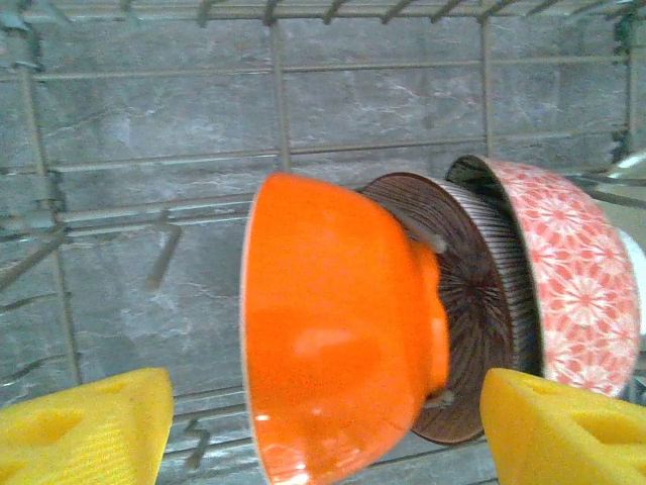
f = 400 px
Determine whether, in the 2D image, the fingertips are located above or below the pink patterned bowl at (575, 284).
Below.
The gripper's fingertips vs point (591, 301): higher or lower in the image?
Lower.
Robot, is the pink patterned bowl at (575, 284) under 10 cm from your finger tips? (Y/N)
Y
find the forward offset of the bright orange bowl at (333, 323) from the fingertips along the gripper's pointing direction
About 16 mm.
